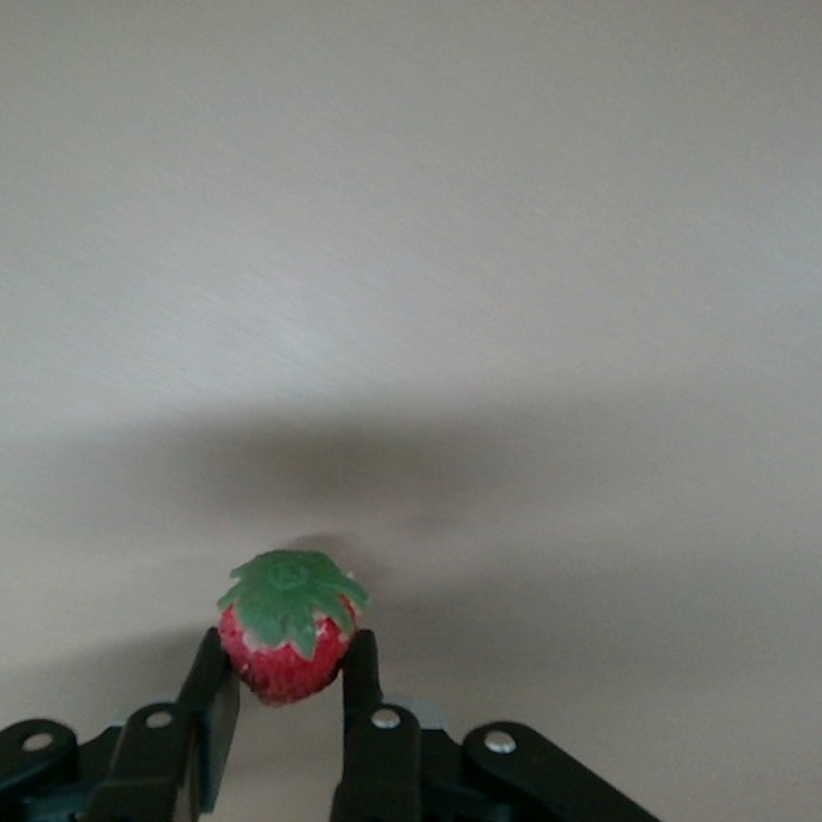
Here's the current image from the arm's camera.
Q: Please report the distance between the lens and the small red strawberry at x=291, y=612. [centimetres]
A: 14.1 centimeters
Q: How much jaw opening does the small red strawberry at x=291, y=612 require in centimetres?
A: 2.9 centimeters
